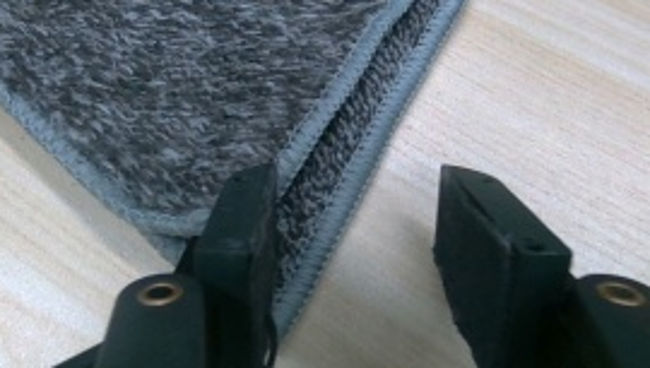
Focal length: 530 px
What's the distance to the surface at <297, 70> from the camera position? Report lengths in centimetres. 11.2cm.
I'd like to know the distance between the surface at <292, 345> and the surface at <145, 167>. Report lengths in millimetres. ~46mm
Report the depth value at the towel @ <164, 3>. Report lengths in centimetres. It's roughly 12.3cm from the lens.
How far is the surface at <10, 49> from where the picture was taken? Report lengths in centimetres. Estimated at 11.1cm.
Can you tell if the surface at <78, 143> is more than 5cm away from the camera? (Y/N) Y
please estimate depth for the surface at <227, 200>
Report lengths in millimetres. Looks like 81mm.
